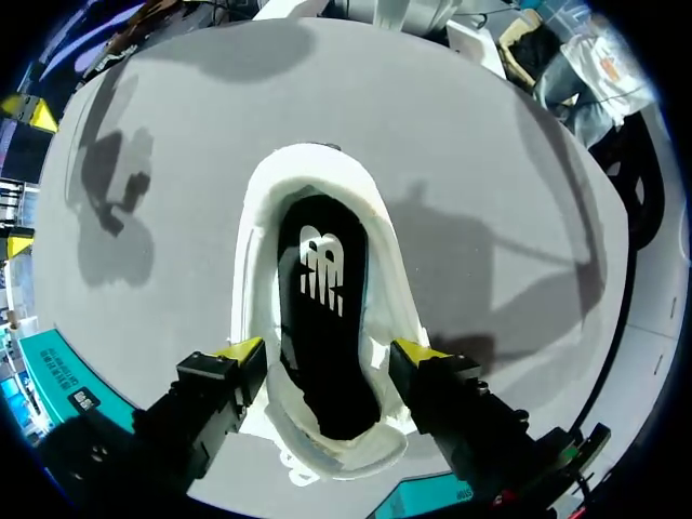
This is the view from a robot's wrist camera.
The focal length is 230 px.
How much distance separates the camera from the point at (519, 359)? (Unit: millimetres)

205

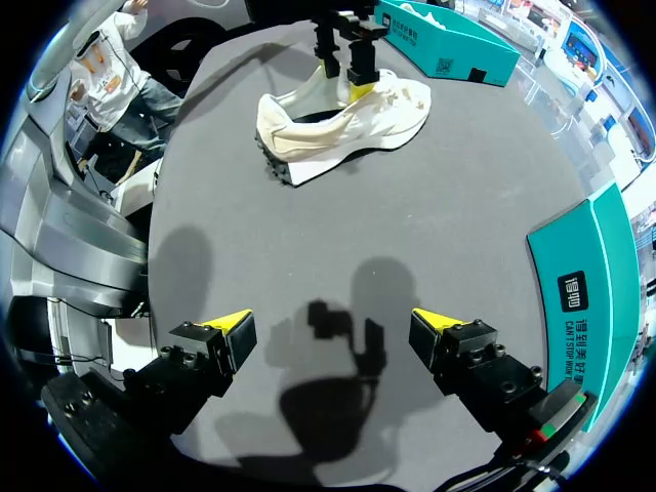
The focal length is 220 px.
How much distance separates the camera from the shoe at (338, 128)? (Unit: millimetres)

236

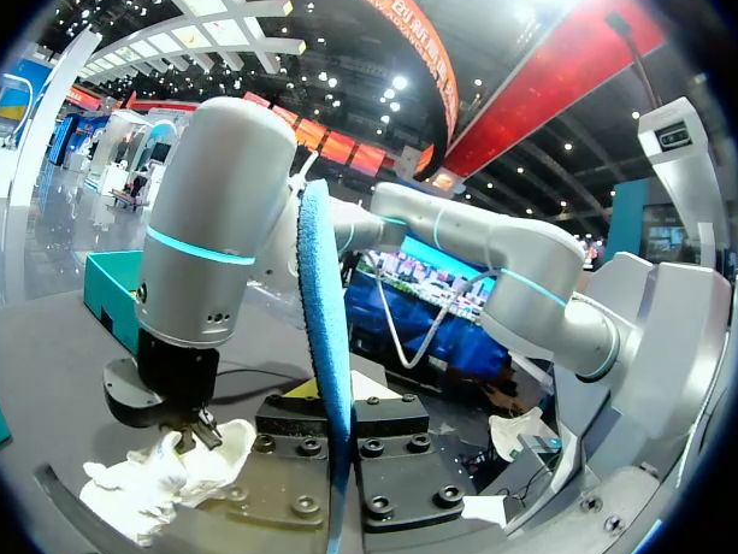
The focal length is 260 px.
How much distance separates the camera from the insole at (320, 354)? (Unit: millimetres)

72

